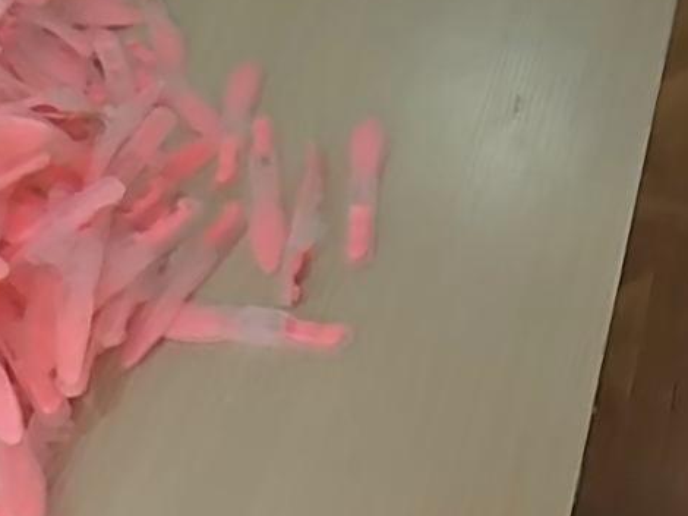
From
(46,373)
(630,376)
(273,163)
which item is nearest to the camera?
(46,373)

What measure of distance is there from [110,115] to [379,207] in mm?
127

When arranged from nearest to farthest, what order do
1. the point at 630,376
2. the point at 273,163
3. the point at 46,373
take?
the point at 46,373, the point at 273,163, the point at 630,376

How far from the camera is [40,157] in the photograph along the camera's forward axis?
0.333 m

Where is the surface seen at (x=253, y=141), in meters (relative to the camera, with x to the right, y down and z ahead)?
(-0.040, -0.052, 0.410)

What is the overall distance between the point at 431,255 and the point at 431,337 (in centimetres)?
4.1

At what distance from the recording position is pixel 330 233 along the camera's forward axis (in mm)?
374

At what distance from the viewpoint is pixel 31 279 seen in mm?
358

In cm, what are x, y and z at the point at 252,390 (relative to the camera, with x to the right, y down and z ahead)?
(-3.3, 4.7, 34.3)

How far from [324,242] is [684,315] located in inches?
35.09

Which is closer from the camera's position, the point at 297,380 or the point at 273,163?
the point at 297,380

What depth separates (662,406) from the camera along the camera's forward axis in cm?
112.1

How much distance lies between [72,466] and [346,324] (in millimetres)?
109

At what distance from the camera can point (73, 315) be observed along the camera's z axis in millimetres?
340

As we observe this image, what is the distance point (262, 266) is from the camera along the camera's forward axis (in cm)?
37.3

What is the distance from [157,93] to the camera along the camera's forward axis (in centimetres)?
43.0

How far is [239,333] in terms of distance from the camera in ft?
1.167

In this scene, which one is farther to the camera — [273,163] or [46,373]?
[273,163]

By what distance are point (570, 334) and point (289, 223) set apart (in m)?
0.119

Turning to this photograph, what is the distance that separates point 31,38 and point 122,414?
0.204 metres

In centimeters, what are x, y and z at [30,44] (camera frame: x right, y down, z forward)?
(-15.1, -10.3, 44.5)

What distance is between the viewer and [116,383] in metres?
0.355
